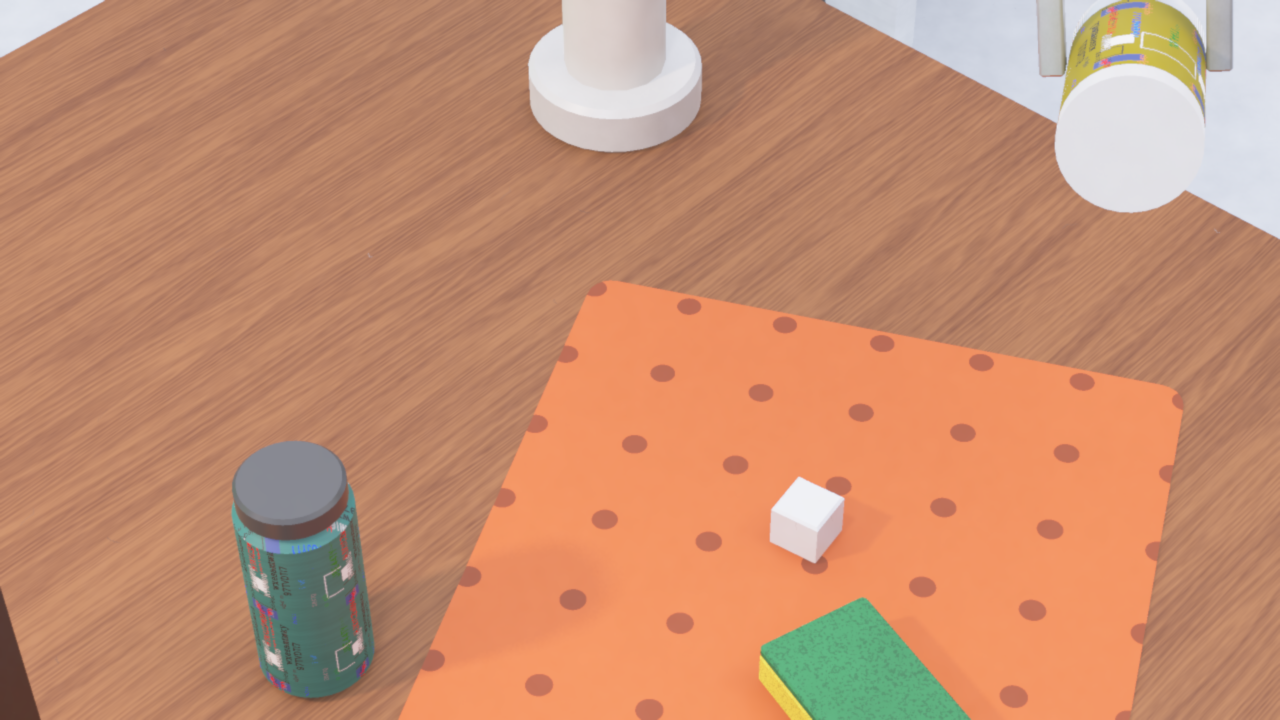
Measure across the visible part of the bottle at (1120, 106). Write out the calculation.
Real span ≈ 6.5 cm
Opposite edges: (1060, 106), (1205, 106)
Span in the image = 1205 - 1060 = 145 px
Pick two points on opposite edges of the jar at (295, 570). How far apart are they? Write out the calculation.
Real span ≈ 5.9 cm
Opposite edges: (244, 579), (362, 559)
Span in the image = sqrt((362 - 244)^2 + (579 - 559)^2) = 120 px
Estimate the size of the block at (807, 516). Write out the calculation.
Real span ≈ 3.8 cm
Opposite edges: (791, 550), (822, 488)
Span in the image = sqrt((822 - 791)^2 + (550 - 488)^2) = 69 px
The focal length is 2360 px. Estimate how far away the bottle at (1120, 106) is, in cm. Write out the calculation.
Depth = focal length * real span / span in the image = 2360 * 6.5 / 145 = 105.8 cm
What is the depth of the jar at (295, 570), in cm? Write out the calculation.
Depth = focal length * real span / span in the image = 2360 * 5.9 / 120 = 116.0 cm
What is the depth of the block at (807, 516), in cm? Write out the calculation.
Depth = focal length * real span / span in the image = 2360 * 3.8 / 69 = 130.0 cm
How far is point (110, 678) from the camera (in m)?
1.232
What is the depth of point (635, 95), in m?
1.522
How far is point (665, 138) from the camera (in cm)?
153.6
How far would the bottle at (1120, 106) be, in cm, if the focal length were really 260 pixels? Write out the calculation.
Depth = focal length * real span / span in the image = 260 * 6.5 / 145 = 11.7 cm
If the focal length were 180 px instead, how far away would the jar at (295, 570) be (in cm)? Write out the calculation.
Depth = focal length * real span / span in the image = 180 * 5.9 / 120 = 8.8 cm
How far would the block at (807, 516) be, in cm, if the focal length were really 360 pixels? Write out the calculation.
Depth = focal length * real span / span in the image = 360 * 3.8 / 69 = 19.8 cm
